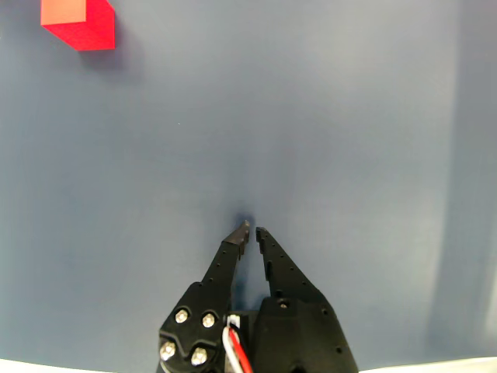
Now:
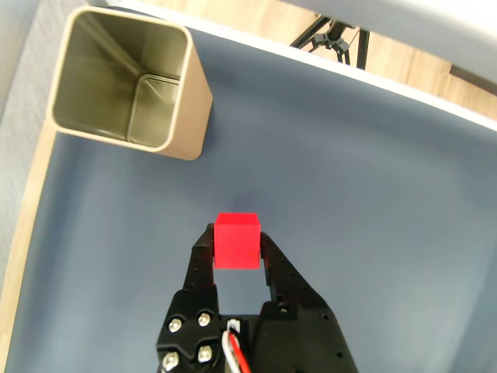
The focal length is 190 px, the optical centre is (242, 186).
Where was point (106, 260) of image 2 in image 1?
out of view
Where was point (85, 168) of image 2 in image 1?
out of view
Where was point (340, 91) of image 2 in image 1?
out of view
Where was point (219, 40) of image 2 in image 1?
out of view
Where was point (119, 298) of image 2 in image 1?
out of view
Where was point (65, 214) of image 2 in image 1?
out of view
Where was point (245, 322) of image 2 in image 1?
on the gripper
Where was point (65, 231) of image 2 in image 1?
out of view
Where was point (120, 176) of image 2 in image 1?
out of view
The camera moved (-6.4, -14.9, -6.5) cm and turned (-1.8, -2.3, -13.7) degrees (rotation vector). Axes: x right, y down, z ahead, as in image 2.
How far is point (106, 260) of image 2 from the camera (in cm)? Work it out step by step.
Same point in image 1: out of view, so can't triangulate
Depth by eye: about 19.5 cm
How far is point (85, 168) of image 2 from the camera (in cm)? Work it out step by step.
Same point in image 1: out of view, so can't triangulate
Depth by eye: about 18.7 cm
